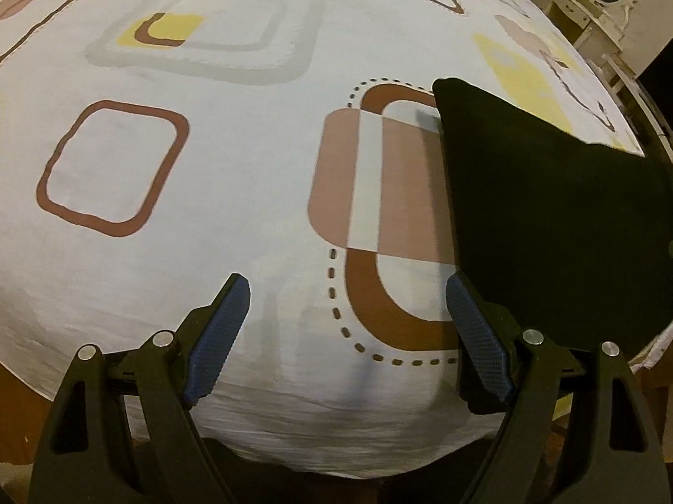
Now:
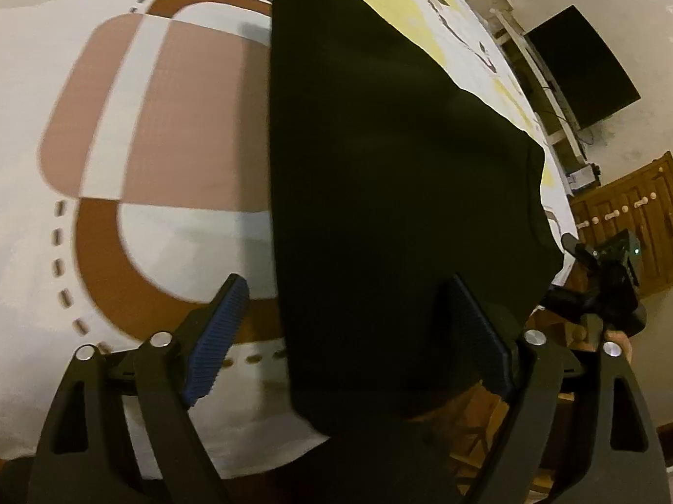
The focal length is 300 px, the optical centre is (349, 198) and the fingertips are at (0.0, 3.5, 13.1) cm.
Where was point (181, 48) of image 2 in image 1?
[396, 142]
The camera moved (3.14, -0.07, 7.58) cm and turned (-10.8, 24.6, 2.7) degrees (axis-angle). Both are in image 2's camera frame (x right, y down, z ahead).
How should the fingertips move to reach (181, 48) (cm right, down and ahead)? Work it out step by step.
Same point in image 1: (396, 142)
Lens distortion: too large to triangulate
Depth ≈ 13.0 cm
Right of the camera ≈ -9.2 cm
Down from the camera ≈ -8.2 cm
Offset = (right, down, depth) − fingertips = (-9.2, -8.2, 13.0) − (0.0, 3.5, 13.1) = (-9.2, -11.7, -0.1) cm
Would the fingertips close on that exact spot? no
